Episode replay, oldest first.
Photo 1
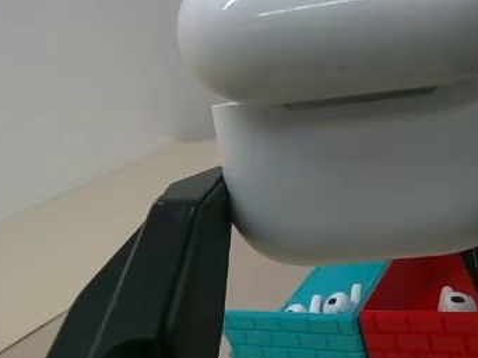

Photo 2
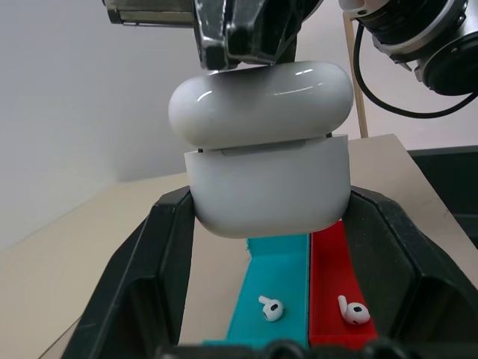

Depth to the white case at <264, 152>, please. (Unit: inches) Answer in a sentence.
The camera's distance to the white case at <264, 152> comes out to 3.3 in.
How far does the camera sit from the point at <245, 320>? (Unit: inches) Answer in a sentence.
From where the picture was taken, the point at <245, 320> is about 9.4 in away.
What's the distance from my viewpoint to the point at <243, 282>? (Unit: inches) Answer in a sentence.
The point at <243, 282> is at a depth of 11.3 in.
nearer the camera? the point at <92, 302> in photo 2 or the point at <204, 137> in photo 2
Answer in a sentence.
Out of the point at <92, 302> in photo 2 and the point at <204, 137> in photo 2, closest to the camera is the point at <92, 302> in photo 2.
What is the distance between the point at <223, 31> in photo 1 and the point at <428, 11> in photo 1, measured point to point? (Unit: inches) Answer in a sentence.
distance from the point at <223, 31> in photo 1 to the point at <428, 11> in photo 1 is roughly 1.0 in
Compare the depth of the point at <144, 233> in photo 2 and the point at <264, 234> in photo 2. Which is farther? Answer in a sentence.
Out of the point at <144, 233> in photo 2 and the point at <264, 234> in photo 2, the one further from the camera is the point at <264, 234> in photo 2.
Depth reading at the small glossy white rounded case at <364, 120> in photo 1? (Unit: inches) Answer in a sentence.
Relative to the camera, the small glossy white rounded case at <364, 120> in photo 1 sits at a depth of 3.2 in.
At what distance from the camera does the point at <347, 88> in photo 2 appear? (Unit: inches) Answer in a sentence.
The depth of the point at <347, 88> in photo 2 is 3.1 in.
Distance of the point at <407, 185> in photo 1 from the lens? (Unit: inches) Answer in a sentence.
The point at <407, 185> in photo 1 sits 3.3 in from the camera.
